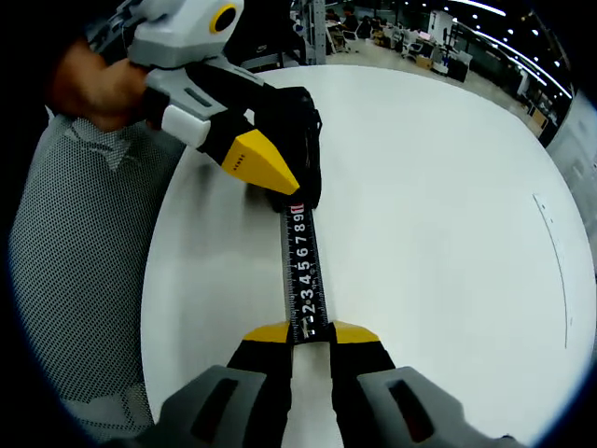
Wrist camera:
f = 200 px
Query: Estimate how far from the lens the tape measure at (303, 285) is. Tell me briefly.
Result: Close to 12.4 cm.
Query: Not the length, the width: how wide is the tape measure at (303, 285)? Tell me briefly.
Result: 2.4 cm or so.
